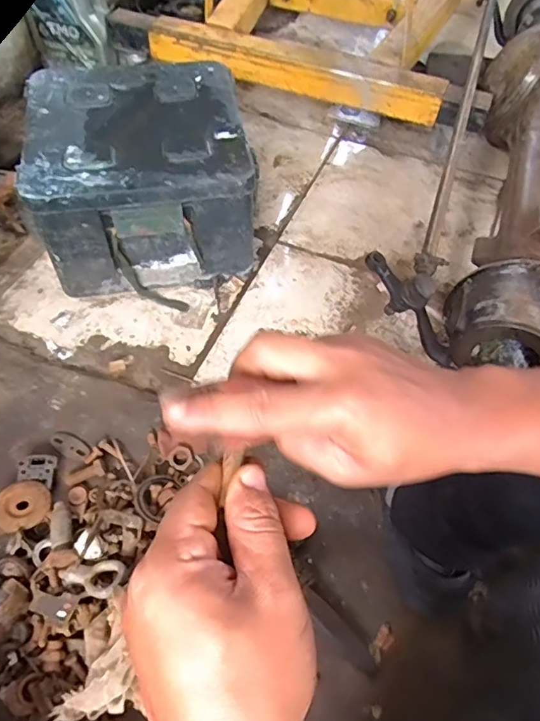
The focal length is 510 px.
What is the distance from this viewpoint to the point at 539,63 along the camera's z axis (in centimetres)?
98.3

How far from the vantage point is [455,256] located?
39.87 inches

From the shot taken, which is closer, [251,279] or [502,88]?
[251,279]

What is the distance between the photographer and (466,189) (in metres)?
1.118

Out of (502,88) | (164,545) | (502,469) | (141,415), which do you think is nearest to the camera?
(164,545)

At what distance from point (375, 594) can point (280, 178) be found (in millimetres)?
846

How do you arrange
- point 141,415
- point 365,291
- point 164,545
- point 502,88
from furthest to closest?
point 502,88 > point 365,291 > point 141,415 > point 164,545

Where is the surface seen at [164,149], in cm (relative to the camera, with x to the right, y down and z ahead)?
(-16.5, -32.9, 80.3)

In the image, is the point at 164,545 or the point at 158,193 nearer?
the point at 164,545

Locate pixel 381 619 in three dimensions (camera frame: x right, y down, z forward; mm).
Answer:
(142, 329, 639)

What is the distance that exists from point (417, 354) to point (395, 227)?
32.8 cm

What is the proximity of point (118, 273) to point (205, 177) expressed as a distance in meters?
0.244

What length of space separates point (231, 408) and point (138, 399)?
593 mm

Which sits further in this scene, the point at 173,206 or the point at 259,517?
the point at 173,206

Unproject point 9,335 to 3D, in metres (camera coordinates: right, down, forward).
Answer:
(-0.439, -0.042, 0.861)

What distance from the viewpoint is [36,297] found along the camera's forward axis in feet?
2.996

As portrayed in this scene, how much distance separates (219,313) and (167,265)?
0.128m

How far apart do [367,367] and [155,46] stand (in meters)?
1.152

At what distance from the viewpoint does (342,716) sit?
0.571m

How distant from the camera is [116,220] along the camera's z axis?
806mm

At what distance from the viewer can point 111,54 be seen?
3.845ft

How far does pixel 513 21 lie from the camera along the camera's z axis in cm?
125.5

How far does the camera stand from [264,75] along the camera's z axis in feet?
3.620
